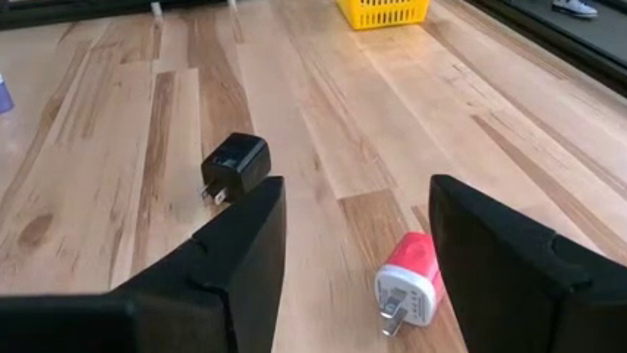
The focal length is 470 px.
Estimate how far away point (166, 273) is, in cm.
6.3
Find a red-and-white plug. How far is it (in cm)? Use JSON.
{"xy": [407, 279], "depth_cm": 22.1}
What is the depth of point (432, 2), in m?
0.688
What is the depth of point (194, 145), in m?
0.395
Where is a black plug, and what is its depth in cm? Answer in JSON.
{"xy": [235, 166], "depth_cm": 30.9}
